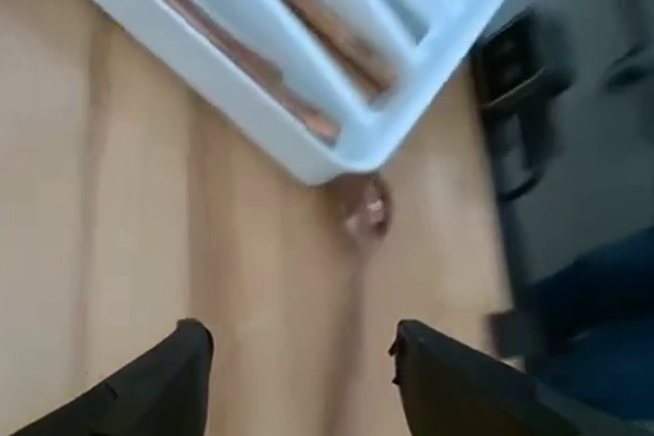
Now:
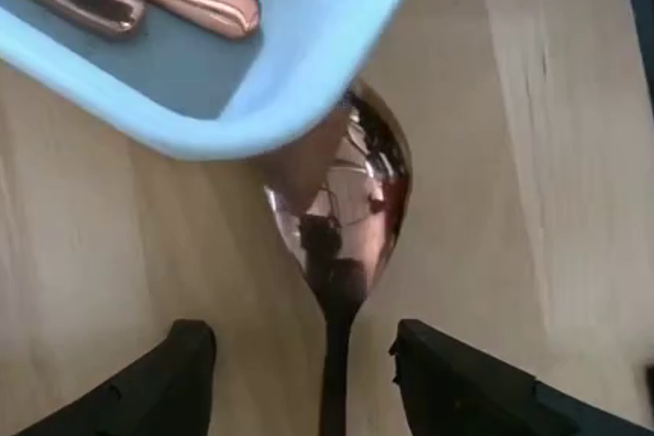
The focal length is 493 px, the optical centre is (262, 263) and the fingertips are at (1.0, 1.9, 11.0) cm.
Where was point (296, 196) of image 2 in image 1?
[349, 209]
